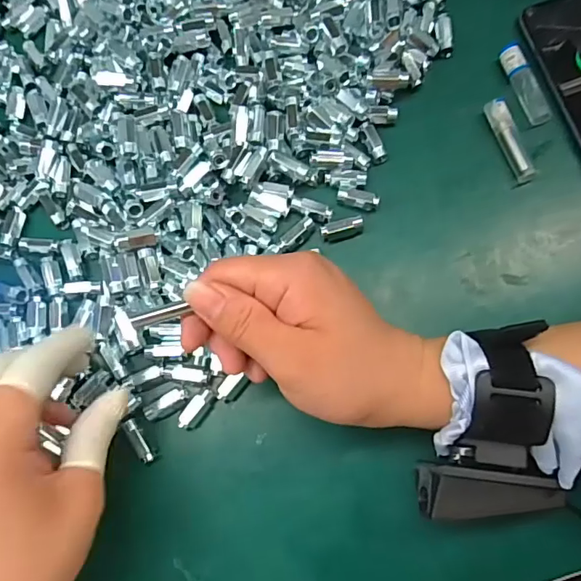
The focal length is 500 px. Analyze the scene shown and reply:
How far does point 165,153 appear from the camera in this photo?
33.5 centimetres

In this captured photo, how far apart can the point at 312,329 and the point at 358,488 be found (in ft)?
0.379

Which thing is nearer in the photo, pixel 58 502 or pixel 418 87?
pixel 58 502

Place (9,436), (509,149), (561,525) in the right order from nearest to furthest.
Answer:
(9,436) → (561,525) → (509,149)

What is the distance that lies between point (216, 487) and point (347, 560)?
0.280ft

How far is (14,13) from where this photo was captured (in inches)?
15.35

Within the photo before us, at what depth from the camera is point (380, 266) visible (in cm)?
32.4

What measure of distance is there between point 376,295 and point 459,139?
0.122 meters

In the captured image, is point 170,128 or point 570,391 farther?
point 170,128

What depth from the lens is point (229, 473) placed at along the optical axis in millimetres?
298

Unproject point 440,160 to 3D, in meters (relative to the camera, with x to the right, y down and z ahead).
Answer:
(0.100, -0.087, 0.336)

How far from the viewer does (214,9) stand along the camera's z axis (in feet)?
1.197

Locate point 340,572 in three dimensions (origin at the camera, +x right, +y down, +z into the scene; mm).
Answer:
(28, 158, 276)

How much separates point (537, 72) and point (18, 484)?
38.4cm

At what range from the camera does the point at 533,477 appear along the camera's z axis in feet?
0.800

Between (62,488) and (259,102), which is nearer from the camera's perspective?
(62,488)

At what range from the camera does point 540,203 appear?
12.76 inches

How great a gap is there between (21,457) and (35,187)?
0.669ft

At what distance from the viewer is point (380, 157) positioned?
1.091 ft

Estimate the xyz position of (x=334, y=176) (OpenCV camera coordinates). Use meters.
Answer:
(0.029, -0.074, 0.328)

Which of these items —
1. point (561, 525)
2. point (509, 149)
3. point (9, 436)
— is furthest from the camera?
point (509, 149)

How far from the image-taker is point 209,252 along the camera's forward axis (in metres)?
0.324

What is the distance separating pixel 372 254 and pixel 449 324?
6.7 centimetres
